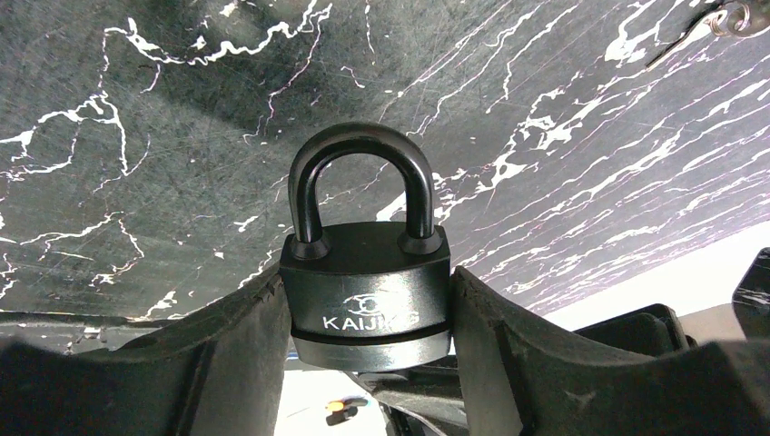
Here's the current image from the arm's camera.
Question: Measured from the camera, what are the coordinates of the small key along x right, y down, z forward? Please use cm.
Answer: (14.1, -8.4, 17.0)

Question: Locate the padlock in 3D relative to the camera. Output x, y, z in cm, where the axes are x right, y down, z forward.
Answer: (-0.4, 1.4, 11.6)

